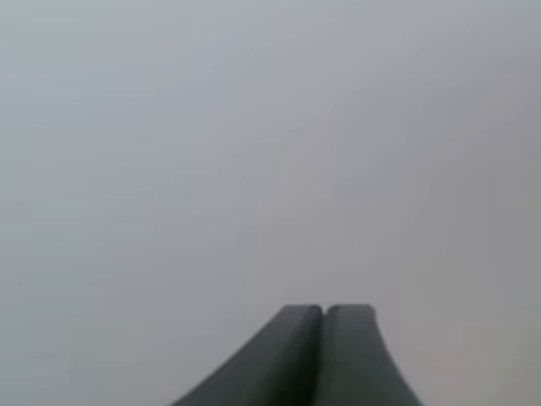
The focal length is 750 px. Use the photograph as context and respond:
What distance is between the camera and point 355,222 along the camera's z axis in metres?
0.556

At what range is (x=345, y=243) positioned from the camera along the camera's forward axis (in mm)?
561

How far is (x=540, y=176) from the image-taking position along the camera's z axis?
0.552m

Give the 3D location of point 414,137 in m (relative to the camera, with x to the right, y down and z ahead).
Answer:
(0.105, -0.048, 0.537)

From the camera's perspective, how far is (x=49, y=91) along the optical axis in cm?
51.6

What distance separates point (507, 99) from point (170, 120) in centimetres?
24.0

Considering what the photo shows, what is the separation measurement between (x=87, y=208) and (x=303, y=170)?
0.148 meters

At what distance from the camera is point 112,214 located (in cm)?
54.5

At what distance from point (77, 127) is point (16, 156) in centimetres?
4.4

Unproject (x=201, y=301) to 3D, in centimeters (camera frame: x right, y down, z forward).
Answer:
(-4.8, 7.1, 56.9)

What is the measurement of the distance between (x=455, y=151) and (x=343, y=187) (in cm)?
8.7

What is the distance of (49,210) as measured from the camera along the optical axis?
1.776ft

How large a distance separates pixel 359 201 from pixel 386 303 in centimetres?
8.7

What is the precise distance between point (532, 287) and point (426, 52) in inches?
8.32

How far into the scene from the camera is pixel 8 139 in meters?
0.525

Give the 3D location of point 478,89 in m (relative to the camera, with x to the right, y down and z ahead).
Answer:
(0.150, -0.083, 0.528)

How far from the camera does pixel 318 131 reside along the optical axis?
53.3 cm

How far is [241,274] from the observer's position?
0.564 meters
